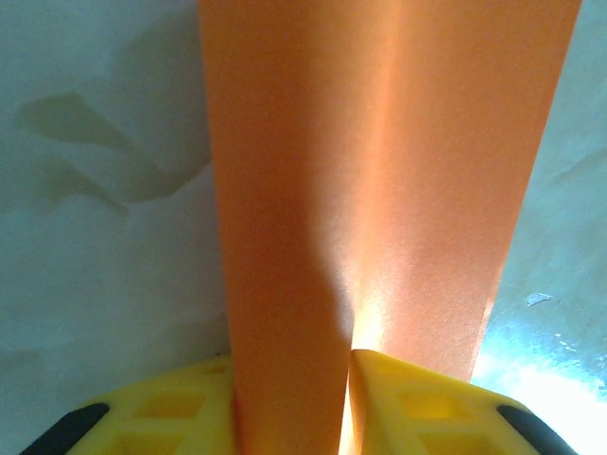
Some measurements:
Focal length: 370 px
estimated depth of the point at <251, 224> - 0.06 m.
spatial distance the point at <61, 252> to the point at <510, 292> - 0.13 m.
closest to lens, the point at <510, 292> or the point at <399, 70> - The point at <399, 70>.
